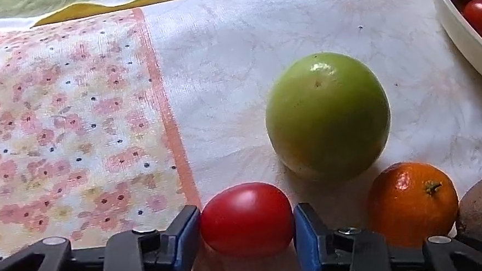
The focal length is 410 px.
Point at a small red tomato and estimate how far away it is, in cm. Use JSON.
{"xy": [246, 219], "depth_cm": 13.9}
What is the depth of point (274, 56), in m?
0.225
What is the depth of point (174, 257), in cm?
10.5
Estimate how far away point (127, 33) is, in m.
0.226
